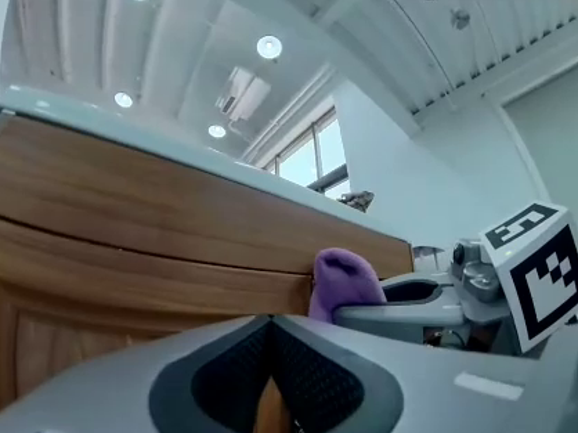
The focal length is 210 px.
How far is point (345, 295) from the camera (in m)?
0.162
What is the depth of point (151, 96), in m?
4.552
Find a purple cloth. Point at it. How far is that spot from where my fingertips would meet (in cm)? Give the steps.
Where the fingertips would meet: at (283, 308), depth ≈ 11.0 cm
Purple cloth: at (346, 278), depth ≈ 16.4 cm
Ahead = object depth - fingertip depth = 16.4 - 11.0 = 5.4 cm
Right of the fingertips ≈ 5.7 cm
Down from the fingertips ≈ 0.2 cm
Distance = √(ahead² + right² + down²) = √(5.4² + 5.7² + 0.2²) = 7.9 cm
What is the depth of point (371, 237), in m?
0.288
